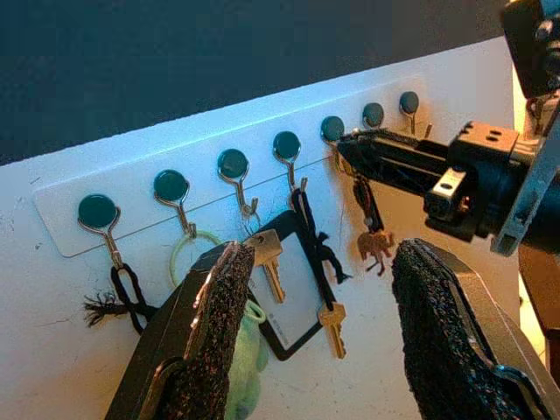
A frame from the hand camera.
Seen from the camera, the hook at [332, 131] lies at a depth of 0.27 metres.
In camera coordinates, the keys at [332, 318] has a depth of 0.28 metres.
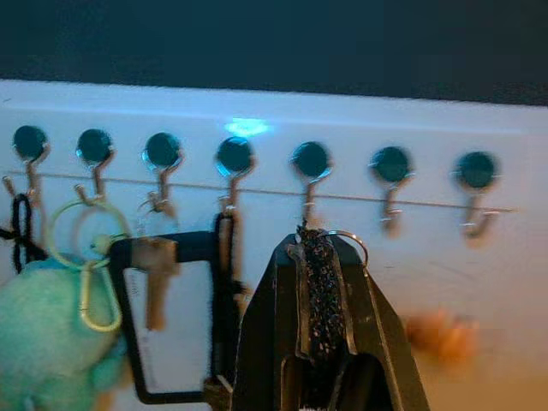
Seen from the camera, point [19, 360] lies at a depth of 0.17 metres.
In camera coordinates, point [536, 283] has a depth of 0.17 metres.
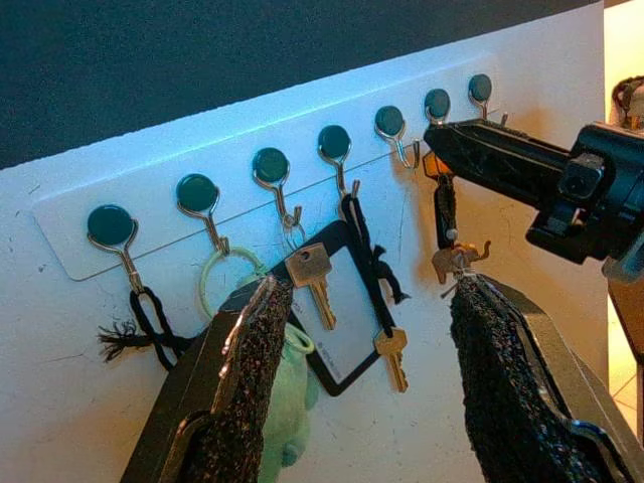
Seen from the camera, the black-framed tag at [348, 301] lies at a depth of 0.27 metres.
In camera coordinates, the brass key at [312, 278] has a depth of 0.24 metres.
